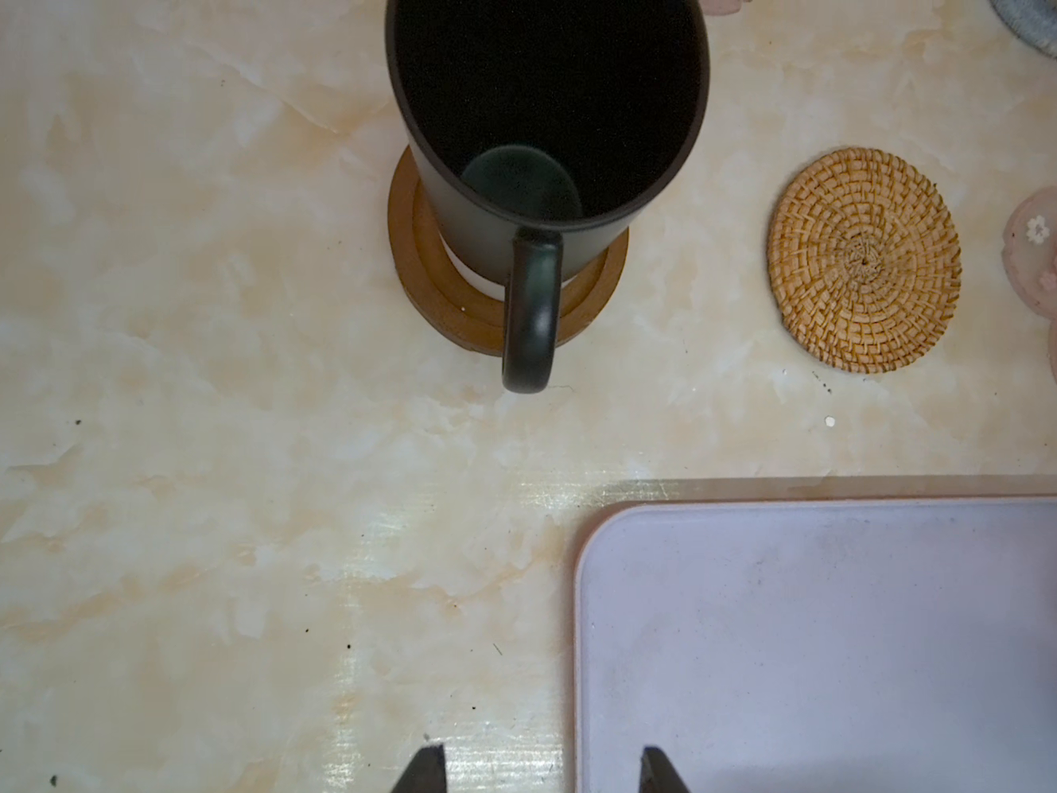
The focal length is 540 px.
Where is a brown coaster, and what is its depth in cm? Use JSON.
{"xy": [862, 230], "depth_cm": 27.2}
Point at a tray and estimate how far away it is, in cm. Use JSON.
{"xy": [856, 658], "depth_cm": 27.2}
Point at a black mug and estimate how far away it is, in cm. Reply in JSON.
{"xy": [538, 137], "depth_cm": 23.0}
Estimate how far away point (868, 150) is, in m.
0.274
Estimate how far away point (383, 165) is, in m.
0.244
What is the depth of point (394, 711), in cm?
24.2
